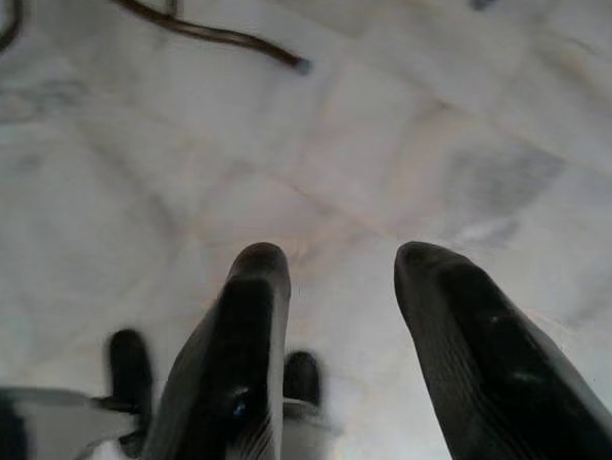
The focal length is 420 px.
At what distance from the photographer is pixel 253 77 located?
79.5 centimetres

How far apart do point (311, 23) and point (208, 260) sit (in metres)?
0.514

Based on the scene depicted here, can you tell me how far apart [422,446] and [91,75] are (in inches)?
35.22

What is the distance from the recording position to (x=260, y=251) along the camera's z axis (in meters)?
0.092

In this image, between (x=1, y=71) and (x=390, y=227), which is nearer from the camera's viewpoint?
(x=390, y=227)

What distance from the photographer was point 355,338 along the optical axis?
0.637 metres

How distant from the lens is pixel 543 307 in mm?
633

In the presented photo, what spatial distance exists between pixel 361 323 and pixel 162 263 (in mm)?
343

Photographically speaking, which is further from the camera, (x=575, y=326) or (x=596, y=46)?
(x=596, y=46)

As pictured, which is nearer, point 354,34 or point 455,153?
point 455,153

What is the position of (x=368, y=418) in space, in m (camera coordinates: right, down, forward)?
(0.093, 0.278, 0.612)

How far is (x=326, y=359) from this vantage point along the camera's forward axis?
2.077 ft

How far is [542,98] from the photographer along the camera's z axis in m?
0.777

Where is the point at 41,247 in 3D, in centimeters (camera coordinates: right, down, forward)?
(-49.5, 3.3, 76.4)

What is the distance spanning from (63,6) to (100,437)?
33.33 inches

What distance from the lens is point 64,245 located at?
2.477 ft

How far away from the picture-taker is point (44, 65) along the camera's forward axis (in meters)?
0.834

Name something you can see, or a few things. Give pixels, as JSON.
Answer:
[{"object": "pale marble floor", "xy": [381, 141]}]
